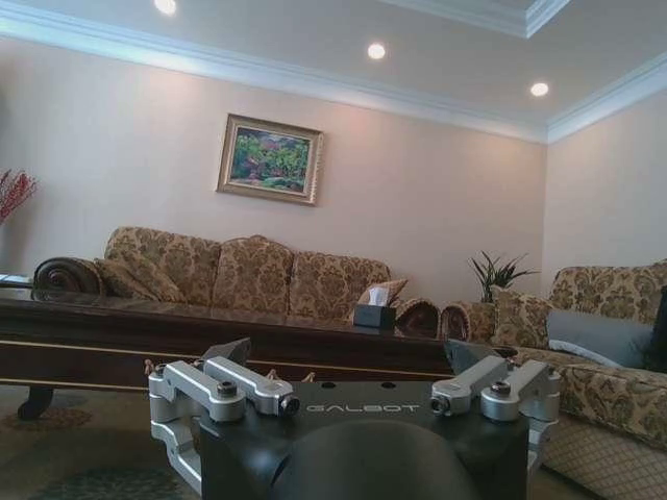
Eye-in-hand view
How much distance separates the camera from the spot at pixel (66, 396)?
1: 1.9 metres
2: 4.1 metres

1

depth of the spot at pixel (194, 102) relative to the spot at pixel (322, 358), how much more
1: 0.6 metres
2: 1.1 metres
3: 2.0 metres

3

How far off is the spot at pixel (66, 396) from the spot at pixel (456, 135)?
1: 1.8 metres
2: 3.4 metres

2

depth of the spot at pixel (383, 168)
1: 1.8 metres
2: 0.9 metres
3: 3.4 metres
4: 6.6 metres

3

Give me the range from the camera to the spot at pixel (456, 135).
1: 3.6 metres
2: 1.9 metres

1

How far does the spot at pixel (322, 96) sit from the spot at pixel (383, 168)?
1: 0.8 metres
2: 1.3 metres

1

